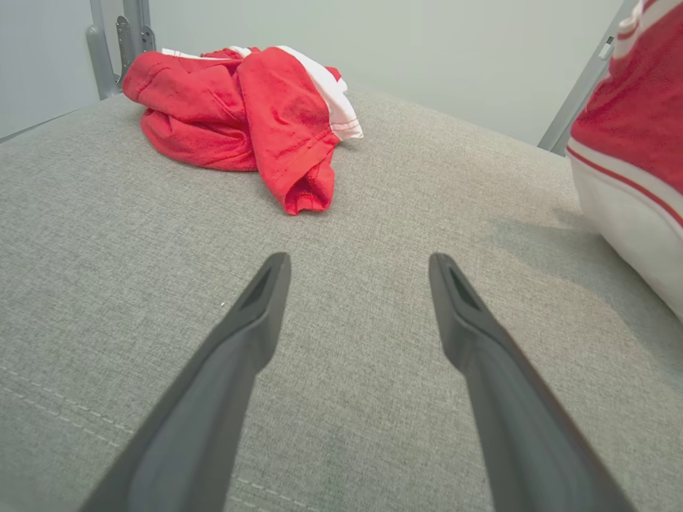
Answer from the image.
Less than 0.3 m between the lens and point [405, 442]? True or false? True
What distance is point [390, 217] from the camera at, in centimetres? 25.1 cm
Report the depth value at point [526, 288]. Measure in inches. 9.1 in
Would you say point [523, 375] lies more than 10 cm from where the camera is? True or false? False
